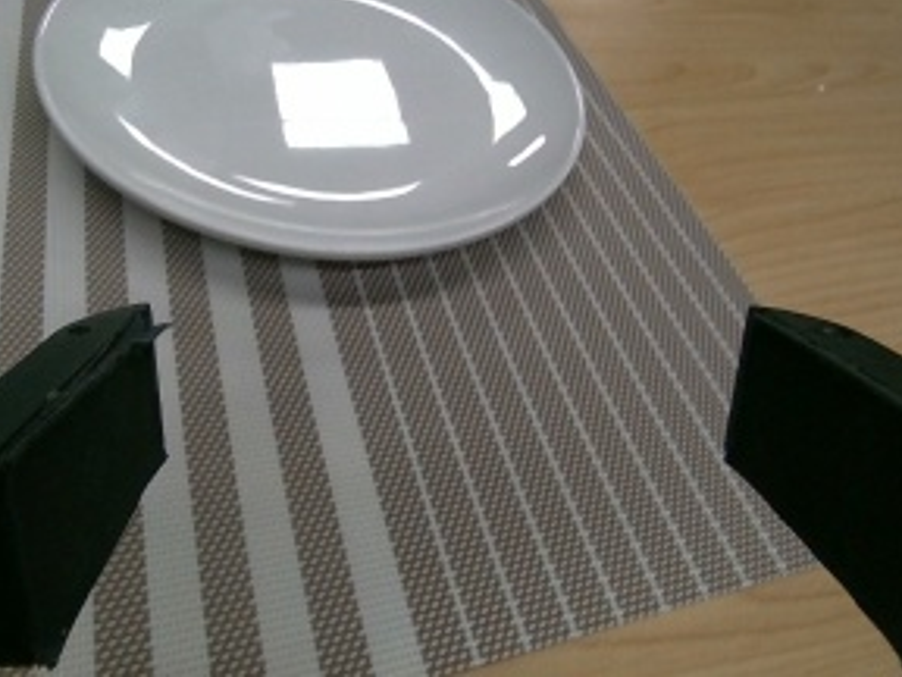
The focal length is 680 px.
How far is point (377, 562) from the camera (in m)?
0.16
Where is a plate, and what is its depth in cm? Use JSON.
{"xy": [299, 86], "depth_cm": 26.4}
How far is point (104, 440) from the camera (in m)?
0.07
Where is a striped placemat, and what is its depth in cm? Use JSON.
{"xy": [446, 496], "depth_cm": 17.4}
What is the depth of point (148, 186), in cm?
20.4
